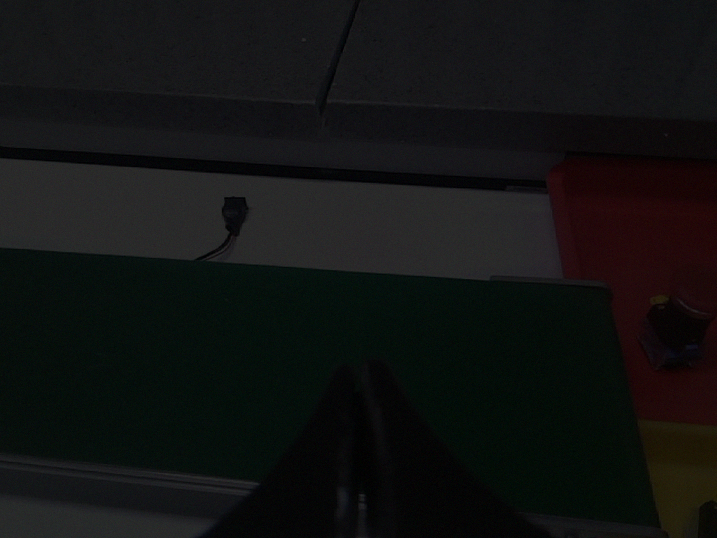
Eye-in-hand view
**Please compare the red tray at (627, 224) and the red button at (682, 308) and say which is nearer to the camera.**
the red button

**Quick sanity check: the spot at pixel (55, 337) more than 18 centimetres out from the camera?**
yes

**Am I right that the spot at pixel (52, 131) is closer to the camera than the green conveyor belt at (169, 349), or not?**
no

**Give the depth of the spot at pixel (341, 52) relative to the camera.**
~54.3 centimetres

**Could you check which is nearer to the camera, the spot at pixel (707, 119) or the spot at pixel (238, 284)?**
the spot at pixel (238, 284)

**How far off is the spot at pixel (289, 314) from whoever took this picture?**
~36.1 centimetres

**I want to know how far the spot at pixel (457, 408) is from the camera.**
~31.4 centimetres

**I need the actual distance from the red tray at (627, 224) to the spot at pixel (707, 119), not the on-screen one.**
~10.4 centimetres

